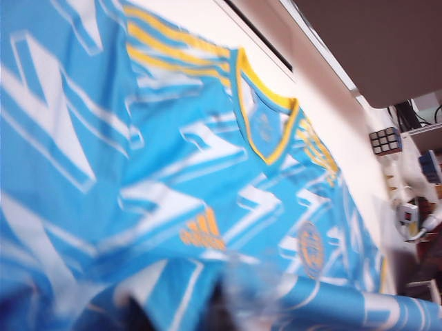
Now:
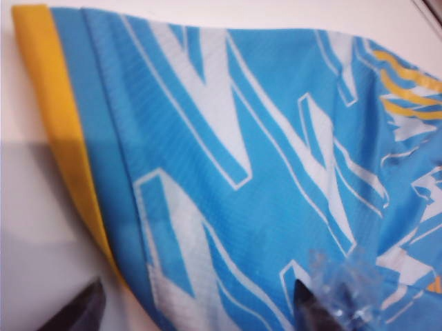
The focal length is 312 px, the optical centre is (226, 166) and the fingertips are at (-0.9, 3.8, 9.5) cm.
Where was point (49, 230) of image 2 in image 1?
out of view
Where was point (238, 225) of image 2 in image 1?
out of view
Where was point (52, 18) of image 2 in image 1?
out of view
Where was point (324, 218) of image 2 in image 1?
[45, 152]
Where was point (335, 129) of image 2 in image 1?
[67, 72]
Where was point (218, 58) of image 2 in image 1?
out of view
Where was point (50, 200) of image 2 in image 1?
out of view
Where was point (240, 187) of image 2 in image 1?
out of view
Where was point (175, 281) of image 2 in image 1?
out of view
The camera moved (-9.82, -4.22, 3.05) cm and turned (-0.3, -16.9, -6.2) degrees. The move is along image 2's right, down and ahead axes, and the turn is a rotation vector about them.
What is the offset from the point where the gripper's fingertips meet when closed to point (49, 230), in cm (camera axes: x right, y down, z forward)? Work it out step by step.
Same point in image 1: out of view, so can't triangulate
Estimated depth ≈ 10.1 cm
Right of the camera = (x − centre x) × depth / focal length = (49 − 226) × 10.1 / 312 = -5.7 cm
Down from the camera = (y − centre y) × depth / focal length = (230 − 166) × 10.1 / 312 = 2.1 cm
From the fingertips = (right, down, depth) − fingertips = (-5.7, 2.1, 10.1) − (-0.9, 3.8, 9.5) = (-4.8, -1.7, 0.6) cm
Is that point where the fingertips would close? maybe
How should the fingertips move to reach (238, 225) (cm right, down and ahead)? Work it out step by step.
Same point in image 1: out of view, so can't triangulate
Estimated depth ≈ 14.2 cm
Right of the camera = (x − centre x) × depth / focal length = (238 − 226) × 14.2 / 312 = 0.5 cm
Down from the camera = (y − centre y) × depth / focal length = (225 − 166) × 14.2 / 312 = 2.7 cm
From the fingertips = (right, down, depth) − fingertips = (0.5, 2.7, 14.2) − (-0.9, 3.8, 9.5) = (1.4, -1.1, 4.7) cm
Is that point where the fingertips would close? no
